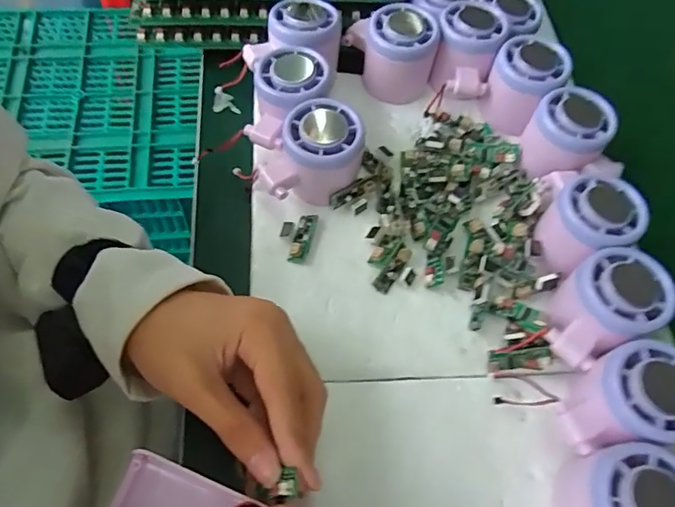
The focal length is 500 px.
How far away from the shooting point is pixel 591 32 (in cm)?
97.1

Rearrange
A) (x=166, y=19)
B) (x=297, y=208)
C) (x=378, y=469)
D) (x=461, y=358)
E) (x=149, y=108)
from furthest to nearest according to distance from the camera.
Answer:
(x=149, y=108)
(x=166, y=19)
(x=297, y=208)
(x=461, y=358)
(x=378, y=469)

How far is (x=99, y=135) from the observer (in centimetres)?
83.6

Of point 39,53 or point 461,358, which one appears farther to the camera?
point 39,53

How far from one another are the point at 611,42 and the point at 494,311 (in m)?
0.865

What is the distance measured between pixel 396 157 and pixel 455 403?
0.188 meters

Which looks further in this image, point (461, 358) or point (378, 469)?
point (461, 358)

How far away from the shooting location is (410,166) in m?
0.393

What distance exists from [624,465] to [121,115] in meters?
0.874

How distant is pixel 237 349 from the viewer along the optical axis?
0.255 metres

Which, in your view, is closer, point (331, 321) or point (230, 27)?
point (331, 321)

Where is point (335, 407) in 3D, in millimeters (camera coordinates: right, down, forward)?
(-1, 97, 313)

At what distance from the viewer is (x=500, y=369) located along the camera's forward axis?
32.4 centimetres

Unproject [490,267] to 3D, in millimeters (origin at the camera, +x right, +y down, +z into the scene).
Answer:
(106, 10, 350)

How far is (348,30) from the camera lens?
0.429 metres

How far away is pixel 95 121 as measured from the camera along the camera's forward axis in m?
0.848

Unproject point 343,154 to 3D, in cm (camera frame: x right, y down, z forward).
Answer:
(0.4, -6.5, 33.8)

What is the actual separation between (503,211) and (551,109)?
7.9 centimetres

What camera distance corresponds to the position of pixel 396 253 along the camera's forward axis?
0.353m

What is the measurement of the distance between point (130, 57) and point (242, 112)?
0.608m

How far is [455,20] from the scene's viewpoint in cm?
40.2

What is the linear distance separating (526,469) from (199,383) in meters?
0.200

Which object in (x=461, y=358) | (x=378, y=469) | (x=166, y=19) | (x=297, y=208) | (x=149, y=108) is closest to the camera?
(x=378, y=469)
